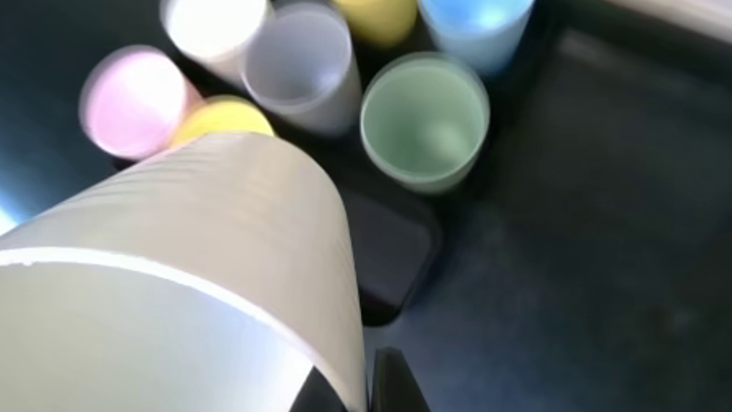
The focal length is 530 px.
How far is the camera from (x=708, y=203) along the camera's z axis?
0.334m

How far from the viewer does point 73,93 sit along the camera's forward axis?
46.5 centimetres

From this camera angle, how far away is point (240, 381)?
135 mm

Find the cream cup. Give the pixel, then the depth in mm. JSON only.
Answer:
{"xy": [153, 328], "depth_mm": 134}

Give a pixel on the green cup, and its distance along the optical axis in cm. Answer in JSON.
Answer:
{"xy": [423, 117], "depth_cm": 33.9}

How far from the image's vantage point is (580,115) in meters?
0.360

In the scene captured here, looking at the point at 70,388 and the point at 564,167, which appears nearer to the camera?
the point at 70,388

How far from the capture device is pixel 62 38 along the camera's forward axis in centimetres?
48.0

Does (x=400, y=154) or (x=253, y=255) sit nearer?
(x=253, y=255)

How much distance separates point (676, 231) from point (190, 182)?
0.335 meters

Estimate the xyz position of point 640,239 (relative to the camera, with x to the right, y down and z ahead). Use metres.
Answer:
(0.178, 0.021, 0.346)

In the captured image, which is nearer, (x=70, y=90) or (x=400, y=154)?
(x=400, y=154)

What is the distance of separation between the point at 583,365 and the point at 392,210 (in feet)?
0.524

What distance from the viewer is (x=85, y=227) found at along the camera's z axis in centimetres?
7.5

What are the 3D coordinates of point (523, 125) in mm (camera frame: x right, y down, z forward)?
(109, -56, 367)

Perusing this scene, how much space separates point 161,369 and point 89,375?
16 mm

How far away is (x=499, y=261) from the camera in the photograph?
35.7 cm

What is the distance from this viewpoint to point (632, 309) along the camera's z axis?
1.124 feet

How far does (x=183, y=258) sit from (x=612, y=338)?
335 millimetres
